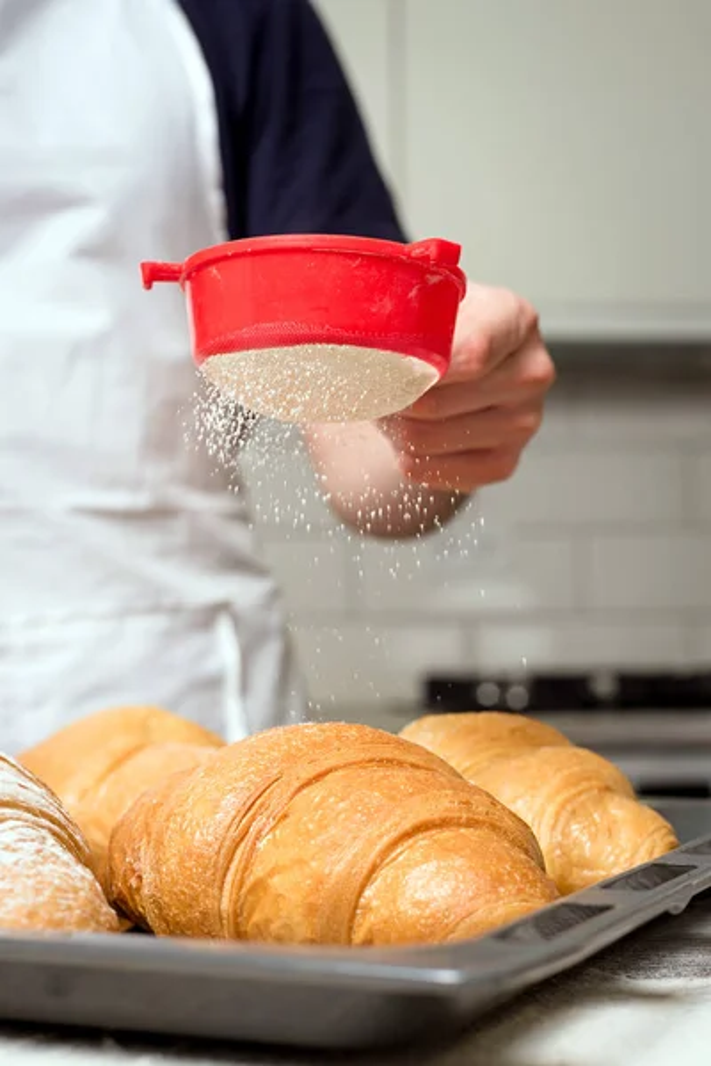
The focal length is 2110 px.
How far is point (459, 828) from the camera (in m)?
0.678
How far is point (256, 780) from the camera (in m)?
0.696
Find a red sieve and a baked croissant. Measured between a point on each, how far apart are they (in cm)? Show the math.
Red sieve: at (320, 320), depth ≈ 73.5 cm
Baked croissant: at (324, 844), depth ≈ 66.8 cm
Gap in the image plane ≈ 17.2 cm
Depth gap = 73.5 - 66.8 = 6.7 cm
Distance = √(gap in the image plane² + depth gap²) = √(17.2² + 6.7²) = 18.5 cm
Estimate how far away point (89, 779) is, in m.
0.853
